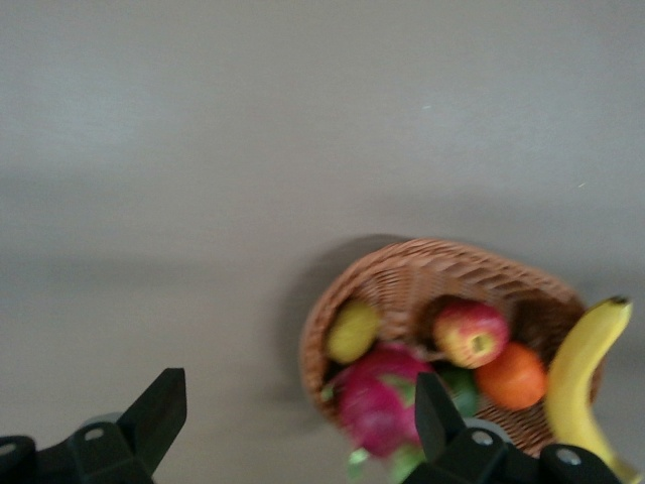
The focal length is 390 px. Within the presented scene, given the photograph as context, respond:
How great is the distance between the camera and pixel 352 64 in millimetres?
395

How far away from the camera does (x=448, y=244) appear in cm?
38.3

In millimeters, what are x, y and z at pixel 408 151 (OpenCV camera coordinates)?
(90, -102, 421)

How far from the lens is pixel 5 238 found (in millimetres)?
400

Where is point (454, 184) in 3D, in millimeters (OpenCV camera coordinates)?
(143, -69, 434)

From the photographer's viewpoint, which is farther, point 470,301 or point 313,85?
point 470,301

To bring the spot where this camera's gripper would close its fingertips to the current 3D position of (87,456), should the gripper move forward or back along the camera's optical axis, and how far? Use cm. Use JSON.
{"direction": "back", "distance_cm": 7.0}

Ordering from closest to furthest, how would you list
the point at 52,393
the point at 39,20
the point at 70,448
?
1. the point at 70,448
2. the point at 39,20
3. the point at 52,393

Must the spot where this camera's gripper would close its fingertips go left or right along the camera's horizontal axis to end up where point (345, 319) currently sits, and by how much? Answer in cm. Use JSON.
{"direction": "right", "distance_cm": 3.0}

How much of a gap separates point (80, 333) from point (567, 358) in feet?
1.74

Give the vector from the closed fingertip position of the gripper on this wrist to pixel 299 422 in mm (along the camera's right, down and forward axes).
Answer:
(-22, 158, 322)

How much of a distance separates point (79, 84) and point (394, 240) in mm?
357

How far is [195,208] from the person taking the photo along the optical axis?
1.354 ft

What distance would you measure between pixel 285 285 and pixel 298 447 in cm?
21.7

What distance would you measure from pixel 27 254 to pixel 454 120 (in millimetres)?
473

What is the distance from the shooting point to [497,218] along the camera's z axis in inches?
17.68

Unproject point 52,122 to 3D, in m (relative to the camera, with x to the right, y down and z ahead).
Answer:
(-0.268, -0.122, 0.380)

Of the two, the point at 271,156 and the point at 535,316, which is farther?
the point at 535,316

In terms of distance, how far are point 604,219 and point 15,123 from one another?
2.122 feet

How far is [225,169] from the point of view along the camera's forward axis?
1.334 ft

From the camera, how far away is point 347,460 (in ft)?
1.66

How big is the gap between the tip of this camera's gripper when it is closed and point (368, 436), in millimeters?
217

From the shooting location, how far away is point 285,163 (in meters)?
0.41

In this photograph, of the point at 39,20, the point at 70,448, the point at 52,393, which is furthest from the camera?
the point at 52,393

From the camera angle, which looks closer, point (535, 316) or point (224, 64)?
point (224, 64)

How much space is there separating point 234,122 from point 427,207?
227mm

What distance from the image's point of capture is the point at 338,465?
1.663ft
